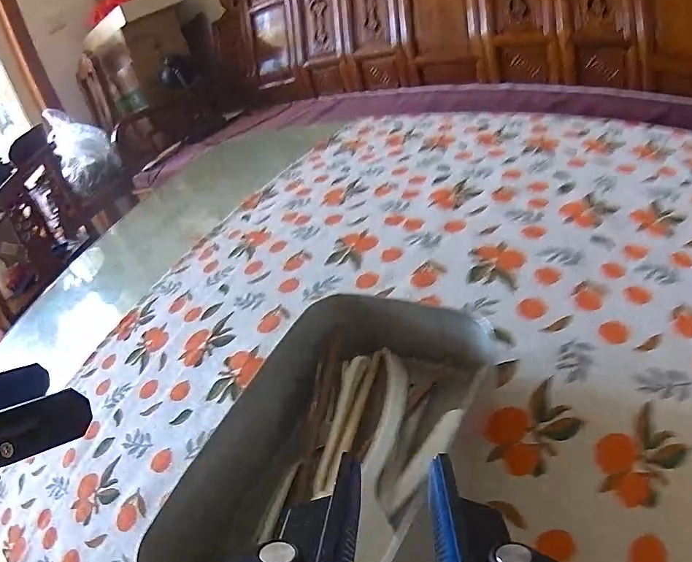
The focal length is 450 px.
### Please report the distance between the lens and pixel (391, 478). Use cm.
22.5 centimeters

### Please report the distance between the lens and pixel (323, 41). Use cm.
146.9 centimeters

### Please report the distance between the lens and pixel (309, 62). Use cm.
154.8 centimeters

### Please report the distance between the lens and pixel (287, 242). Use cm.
48.0 centimeters

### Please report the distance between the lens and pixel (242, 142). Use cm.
90.8 centimeters

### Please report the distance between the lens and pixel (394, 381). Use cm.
26.0 centimeters

